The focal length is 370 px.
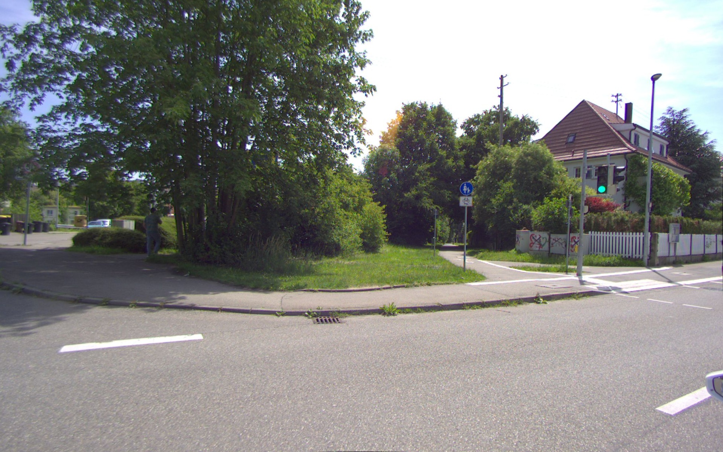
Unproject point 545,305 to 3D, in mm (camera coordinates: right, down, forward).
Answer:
(3828, 1554, 7849)

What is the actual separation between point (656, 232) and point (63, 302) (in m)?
21.2

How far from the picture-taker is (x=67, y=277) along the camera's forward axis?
27.8 ft

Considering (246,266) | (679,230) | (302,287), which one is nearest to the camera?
(302,287)

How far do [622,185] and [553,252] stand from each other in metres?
13.3

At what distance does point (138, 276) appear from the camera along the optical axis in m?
9.57

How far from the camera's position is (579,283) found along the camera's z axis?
10.8 meters

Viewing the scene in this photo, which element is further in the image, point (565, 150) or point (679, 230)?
point (565, 150)

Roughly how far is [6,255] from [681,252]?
2760 centimetres

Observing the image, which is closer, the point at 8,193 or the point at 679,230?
the point at 679,230

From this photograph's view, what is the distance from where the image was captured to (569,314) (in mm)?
7093

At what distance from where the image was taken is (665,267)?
1549 centimetres

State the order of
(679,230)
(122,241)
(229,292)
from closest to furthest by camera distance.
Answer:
(229,292), (122,241), (679,230)

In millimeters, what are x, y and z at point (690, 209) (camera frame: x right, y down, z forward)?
(34724, -1997, 39491)

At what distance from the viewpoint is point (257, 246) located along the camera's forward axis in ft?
40.2

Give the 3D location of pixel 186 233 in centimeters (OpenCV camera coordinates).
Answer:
(-615, 16, 1284)

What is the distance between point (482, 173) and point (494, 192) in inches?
108

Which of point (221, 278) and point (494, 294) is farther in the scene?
point (221, 278)

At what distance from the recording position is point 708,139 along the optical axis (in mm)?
37194

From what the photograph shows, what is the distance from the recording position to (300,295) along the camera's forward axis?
791 centimetres

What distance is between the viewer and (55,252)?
1241cm

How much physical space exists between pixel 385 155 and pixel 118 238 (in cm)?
2568

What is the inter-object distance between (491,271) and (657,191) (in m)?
21.0
